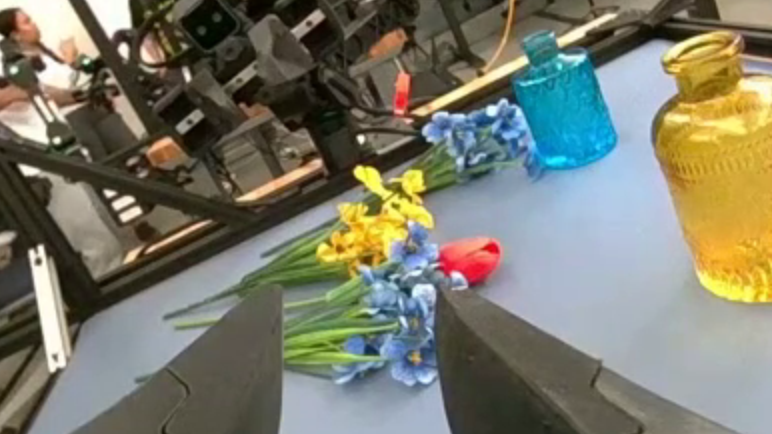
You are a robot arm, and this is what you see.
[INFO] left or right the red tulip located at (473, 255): right
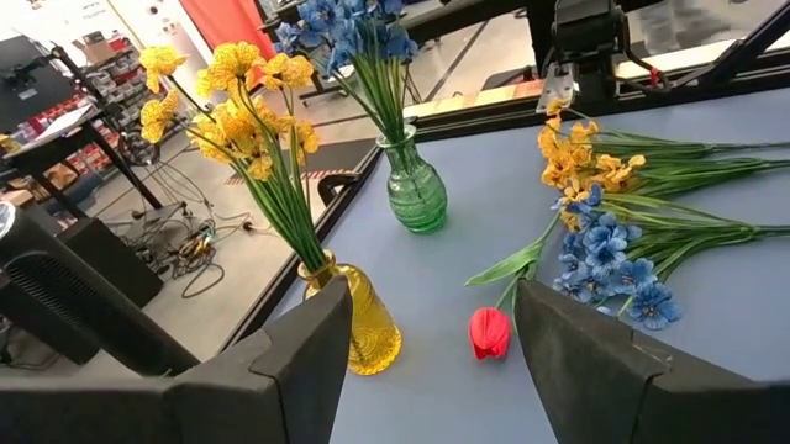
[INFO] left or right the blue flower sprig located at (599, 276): right
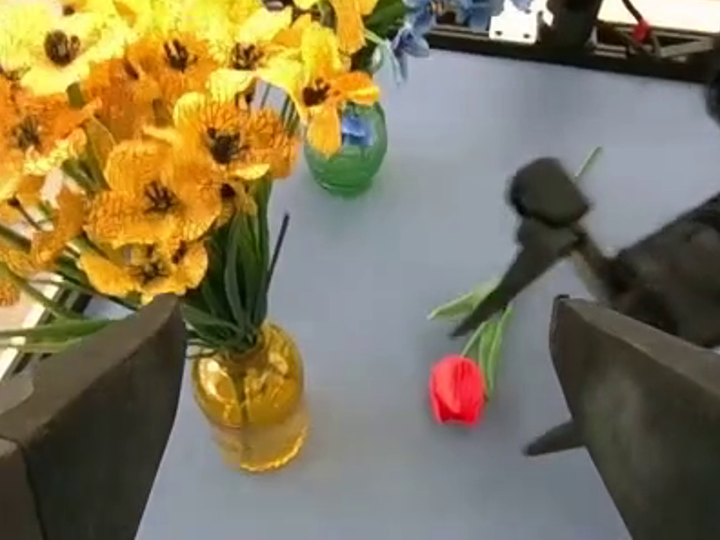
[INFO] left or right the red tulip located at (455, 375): right
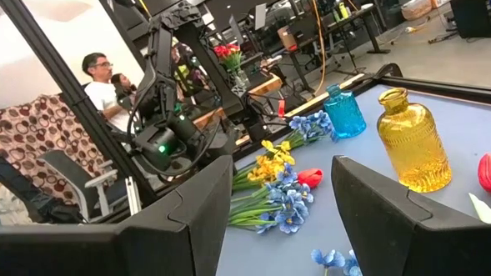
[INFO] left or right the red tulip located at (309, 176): right
